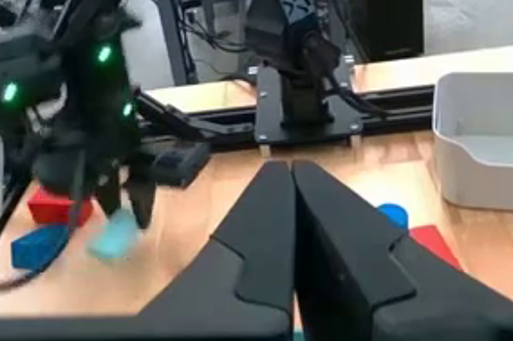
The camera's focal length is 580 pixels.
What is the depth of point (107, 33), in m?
0.475
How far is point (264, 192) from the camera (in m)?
0.088
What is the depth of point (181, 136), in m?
0.700
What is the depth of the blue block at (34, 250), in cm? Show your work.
Physical size ≈ 5.8 cm
Edges: (11, 262), (65, 235)
Size in pixels = √((65 − 11)² + (262 − 235)²) = 60 px
Depth = focal length × physical size / size in pixels = 580 × 5.8 / 60 = 56.1 cm
